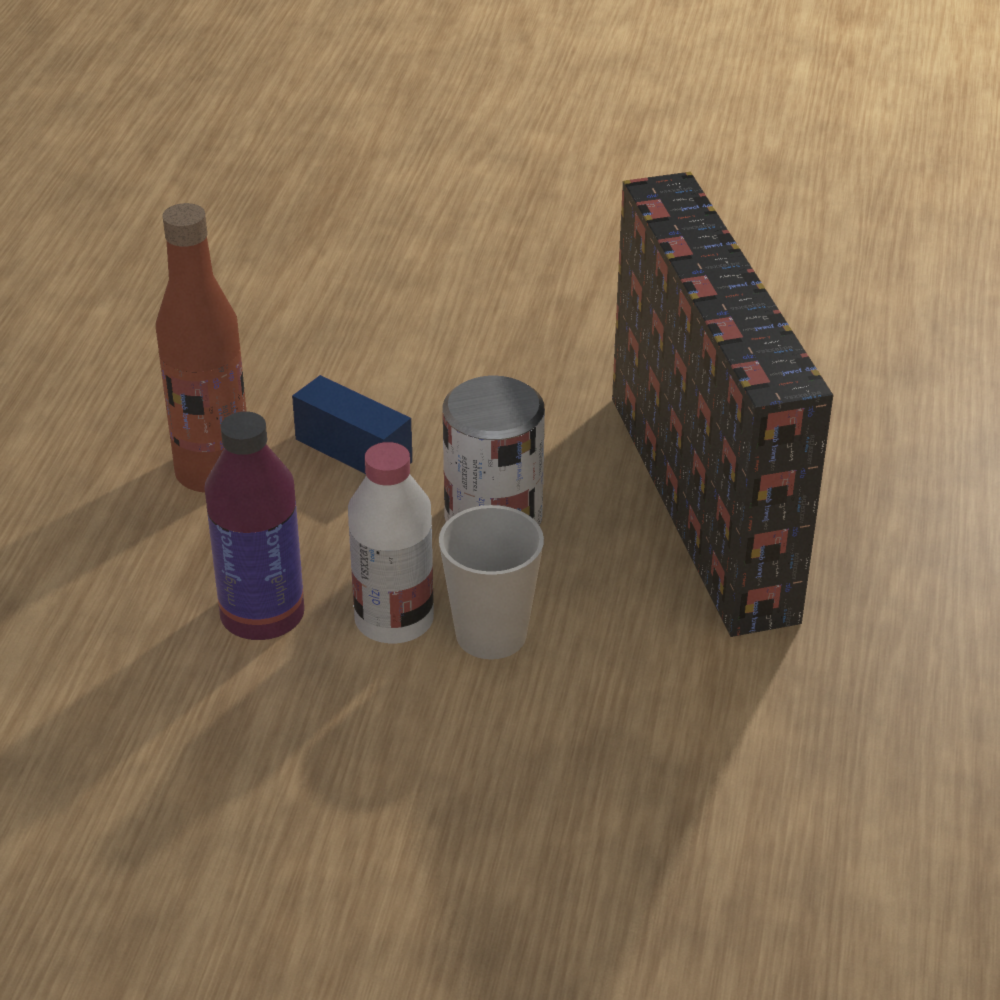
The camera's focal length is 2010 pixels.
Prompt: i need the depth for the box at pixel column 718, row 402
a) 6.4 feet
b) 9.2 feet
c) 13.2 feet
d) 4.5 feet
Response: d

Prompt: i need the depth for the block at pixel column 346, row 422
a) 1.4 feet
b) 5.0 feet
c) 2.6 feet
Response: b

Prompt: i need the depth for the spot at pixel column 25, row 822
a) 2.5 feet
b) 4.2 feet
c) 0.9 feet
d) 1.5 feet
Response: b

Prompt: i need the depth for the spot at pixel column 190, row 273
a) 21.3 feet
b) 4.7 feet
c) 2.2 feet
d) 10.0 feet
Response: b

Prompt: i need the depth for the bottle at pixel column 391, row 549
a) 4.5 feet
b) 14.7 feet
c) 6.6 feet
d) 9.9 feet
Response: a

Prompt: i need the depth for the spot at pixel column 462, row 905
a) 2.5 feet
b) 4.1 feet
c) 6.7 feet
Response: b

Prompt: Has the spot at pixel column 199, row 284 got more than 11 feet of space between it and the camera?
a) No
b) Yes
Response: a

